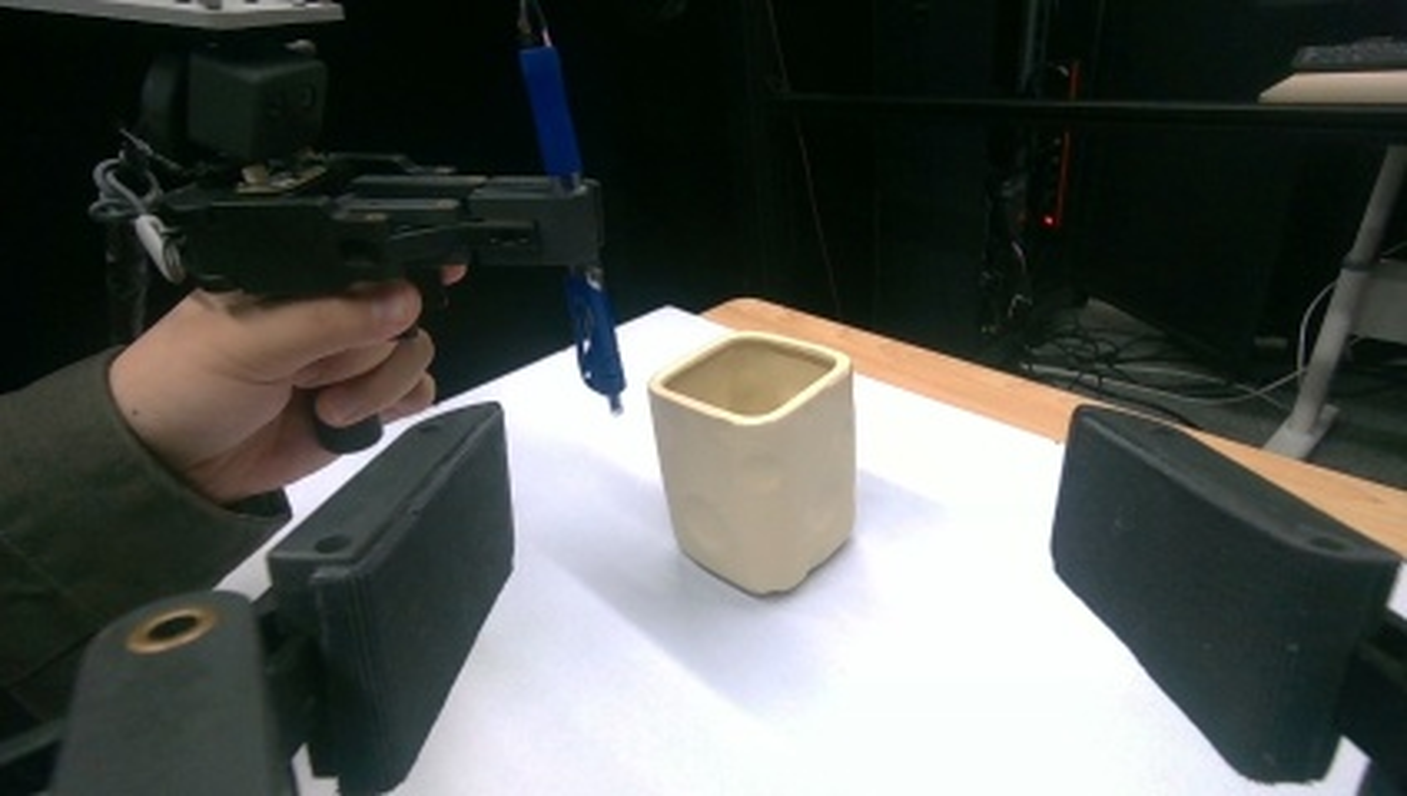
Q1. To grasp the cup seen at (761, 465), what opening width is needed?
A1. 9.8 centimetres.

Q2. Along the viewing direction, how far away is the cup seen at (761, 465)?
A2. 32.1 centimetres.

